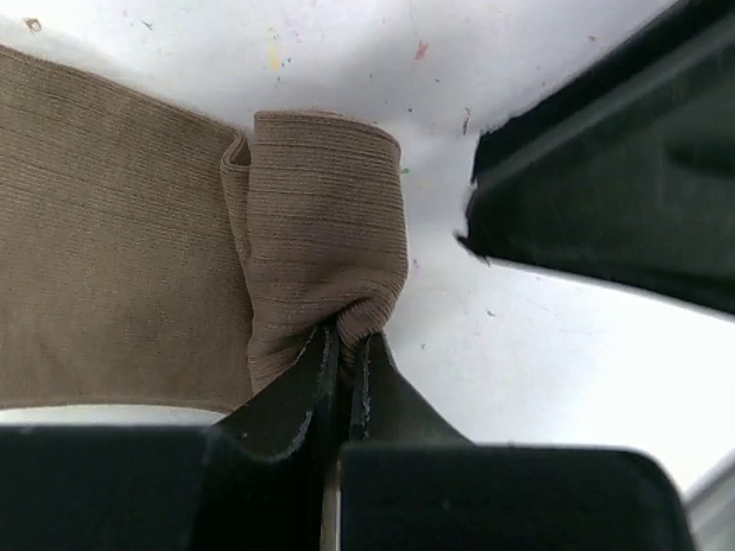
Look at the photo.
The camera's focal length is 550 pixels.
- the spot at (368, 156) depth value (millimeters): 137
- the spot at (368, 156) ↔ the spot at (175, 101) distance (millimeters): 53
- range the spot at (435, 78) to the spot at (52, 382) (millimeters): 139
